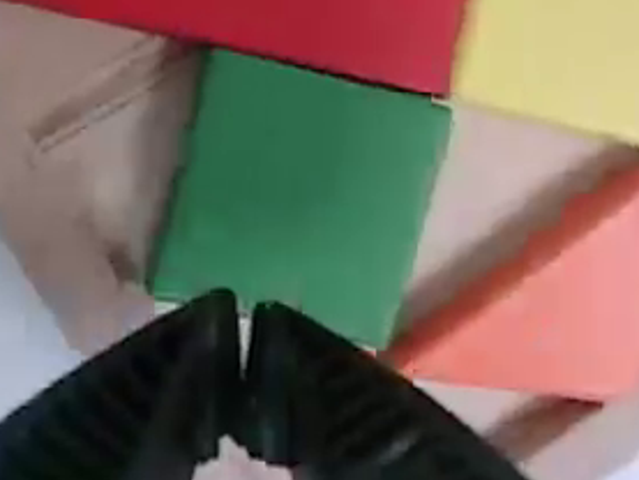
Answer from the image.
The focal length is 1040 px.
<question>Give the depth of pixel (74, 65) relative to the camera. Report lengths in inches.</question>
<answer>5.7 inches</answer>
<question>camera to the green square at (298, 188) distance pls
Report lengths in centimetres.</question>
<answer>14.4 centimetres</answer>
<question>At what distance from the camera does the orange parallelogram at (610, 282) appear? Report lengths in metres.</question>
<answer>0.155 metres</answer>
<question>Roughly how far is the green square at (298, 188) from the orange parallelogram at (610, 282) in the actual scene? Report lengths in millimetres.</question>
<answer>49 millimetres</answer>
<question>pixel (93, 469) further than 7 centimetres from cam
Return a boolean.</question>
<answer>True</answer>
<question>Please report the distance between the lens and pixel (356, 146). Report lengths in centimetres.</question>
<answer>14.4 centimetres</answer>
